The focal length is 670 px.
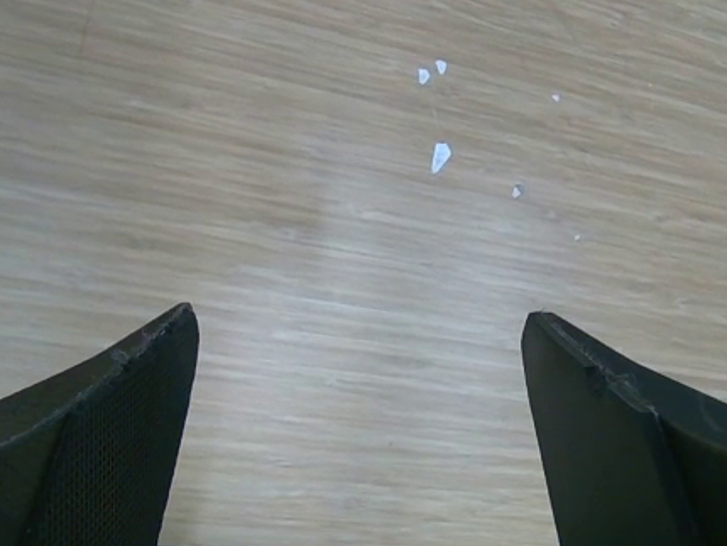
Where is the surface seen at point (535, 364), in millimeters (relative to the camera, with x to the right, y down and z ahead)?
(36, 19, 139)

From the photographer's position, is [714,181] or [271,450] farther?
[714,181]

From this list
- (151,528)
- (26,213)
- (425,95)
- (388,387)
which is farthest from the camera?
(388,387)

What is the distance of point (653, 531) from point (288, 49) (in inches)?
10.94

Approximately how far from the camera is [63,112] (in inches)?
11.76

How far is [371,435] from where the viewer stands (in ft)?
1.175

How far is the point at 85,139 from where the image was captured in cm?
30.3

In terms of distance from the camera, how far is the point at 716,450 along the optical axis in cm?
7.0

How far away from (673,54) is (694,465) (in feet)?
1.124

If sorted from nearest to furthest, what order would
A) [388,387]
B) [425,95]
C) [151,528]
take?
[151,528]
[425,95]
[388,387]

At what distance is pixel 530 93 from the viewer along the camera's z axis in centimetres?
34.2

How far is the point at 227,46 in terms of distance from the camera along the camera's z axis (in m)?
0.308

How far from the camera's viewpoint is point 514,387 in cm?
37.1

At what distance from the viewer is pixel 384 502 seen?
367 millimetres

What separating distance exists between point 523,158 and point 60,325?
24.5 cm

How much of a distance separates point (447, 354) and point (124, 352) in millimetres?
260

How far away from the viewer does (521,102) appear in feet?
1.122

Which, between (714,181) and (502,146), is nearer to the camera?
(502,146)

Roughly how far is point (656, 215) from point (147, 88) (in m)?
0.279

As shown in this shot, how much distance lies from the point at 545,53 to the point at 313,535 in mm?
283

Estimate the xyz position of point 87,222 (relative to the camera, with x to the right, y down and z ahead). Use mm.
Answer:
(-128, -24, 309)

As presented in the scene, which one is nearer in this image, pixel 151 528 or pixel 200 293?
pixel 151 528

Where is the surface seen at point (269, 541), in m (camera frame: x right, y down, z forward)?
(-0.049, 0.142, 0.357)
